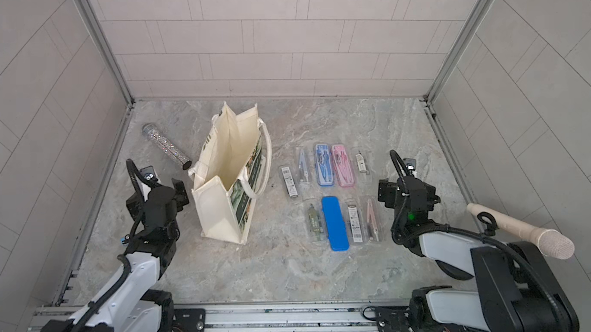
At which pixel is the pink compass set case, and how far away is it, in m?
(345, 175), 0.987 m
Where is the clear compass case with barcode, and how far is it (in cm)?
(355, 213), 89.9 cm
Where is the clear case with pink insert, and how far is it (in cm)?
(373, 228), 87.8 cm
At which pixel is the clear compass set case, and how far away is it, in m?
(361, 163), 1.006 m
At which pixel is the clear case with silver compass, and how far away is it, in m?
(305, 162), 1.016 m
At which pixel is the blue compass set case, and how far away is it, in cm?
(324, 168), 100.5 cm
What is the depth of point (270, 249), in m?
0.854
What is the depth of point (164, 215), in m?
0.646
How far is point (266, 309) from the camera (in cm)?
76.4
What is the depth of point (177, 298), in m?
0.778
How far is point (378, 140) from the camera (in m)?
1.091
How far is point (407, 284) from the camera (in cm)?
79.8
